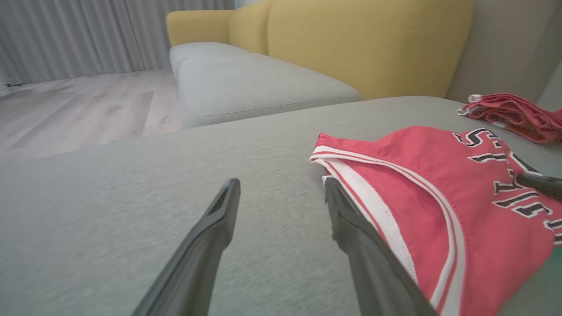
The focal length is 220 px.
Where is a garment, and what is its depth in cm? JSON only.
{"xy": [508, 111], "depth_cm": 33.0}
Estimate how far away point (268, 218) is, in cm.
17.9
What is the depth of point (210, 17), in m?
2.247
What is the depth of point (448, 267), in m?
0.131
